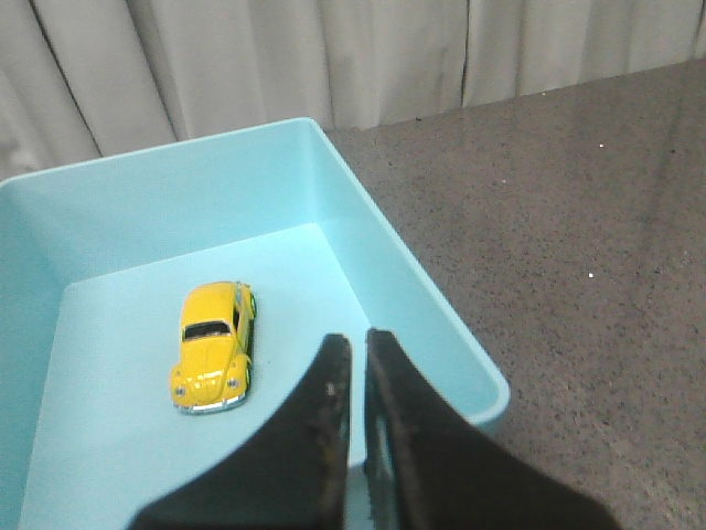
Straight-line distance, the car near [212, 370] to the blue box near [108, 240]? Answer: 18.2 cm
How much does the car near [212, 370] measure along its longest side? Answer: 8.7 cm
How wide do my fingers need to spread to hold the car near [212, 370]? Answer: 4.5 cm
